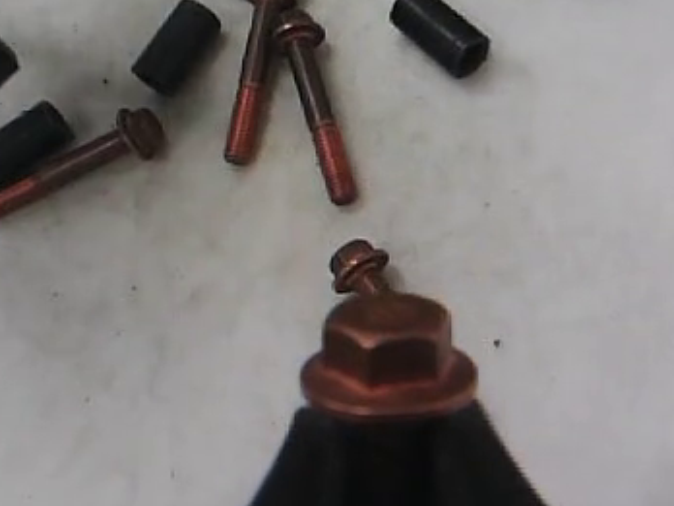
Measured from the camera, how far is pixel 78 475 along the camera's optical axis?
0.312 m

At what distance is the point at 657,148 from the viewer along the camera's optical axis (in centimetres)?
30.2

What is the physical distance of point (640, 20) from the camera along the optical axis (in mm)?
318

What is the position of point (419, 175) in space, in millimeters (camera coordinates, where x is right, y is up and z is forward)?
(28, 26, 319)

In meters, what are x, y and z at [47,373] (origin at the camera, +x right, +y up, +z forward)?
(-0.097, -0.040, 0.328)

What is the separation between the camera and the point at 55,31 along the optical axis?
0.376 metres

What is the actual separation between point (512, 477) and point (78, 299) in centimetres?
26.0

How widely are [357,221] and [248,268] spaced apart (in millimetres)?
40

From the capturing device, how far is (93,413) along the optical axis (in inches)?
12.56

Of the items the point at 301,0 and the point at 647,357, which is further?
the point at 301,0

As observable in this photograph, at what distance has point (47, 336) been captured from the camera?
33.2cm

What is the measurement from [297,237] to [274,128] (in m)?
0.043

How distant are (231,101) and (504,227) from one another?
113mm

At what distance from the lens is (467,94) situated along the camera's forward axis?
1.066ft

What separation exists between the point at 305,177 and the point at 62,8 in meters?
0.131

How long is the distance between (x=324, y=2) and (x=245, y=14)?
3.1 centimetres

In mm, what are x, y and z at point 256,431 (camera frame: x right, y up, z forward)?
(-25, -55, 303)

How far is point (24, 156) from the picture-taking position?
34.9 centimetres

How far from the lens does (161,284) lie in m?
0.329
